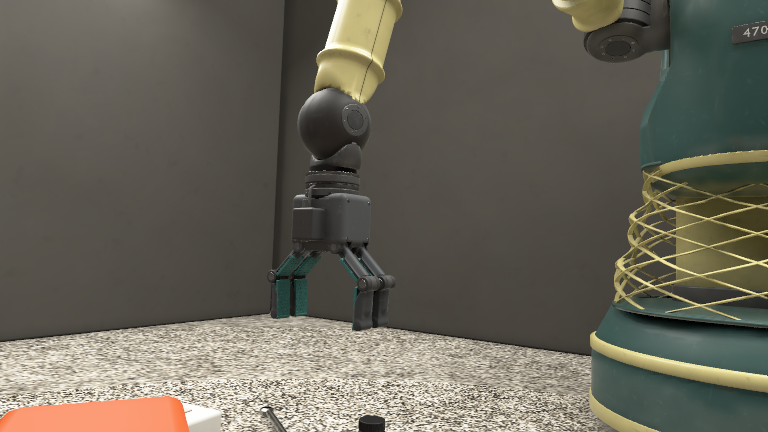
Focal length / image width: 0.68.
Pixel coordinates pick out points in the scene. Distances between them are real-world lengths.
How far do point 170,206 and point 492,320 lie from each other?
1.236 m

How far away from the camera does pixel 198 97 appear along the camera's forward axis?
206.8 cm

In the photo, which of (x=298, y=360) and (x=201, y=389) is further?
(x=298, y=360)

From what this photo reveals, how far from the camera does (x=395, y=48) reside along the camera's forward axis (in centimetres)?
213.0

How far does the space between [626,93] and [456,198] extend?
646 millimetres

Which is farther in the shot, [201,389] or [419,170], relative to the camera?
[419,170]

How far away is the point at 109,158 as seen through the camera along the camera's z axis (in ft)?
5.853

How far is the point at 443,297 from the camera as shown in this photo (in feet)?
6.316

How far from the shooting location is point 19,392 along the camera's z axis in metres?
1.049

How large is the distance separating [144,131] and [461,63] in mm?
1168

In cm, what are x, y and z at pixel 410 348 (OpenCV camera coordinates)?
(8.3, 41.4, 165.7)

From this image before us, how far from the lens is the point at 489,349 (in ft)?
5.534

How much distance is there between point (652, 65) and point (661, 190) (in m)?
0.658

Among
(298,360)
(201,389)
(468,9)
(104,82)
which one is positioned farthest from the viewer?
(468,9)

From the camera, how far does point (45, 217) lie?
162.3 cm

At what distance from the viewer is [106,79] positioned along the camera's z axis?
5.832ft

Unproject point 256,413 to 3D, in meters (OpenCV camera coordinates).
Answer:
(-0.233, 0.361, 0.969)

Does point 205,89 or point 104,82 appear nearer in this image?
point 104,82

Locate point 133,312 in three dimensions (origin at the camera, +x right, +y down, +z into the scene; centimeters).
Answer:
(-87.3, 33.6, 184.8)

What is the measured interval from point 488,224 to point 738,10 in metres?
1.085

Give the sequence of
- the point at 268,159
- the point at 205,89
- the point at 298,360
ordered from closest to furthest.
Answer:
the point at 298,360 < the point at 205,89 < the point at 268,159

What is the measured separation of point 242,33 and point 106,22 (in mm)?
586

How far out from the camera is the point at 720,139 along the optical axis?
0.856 m
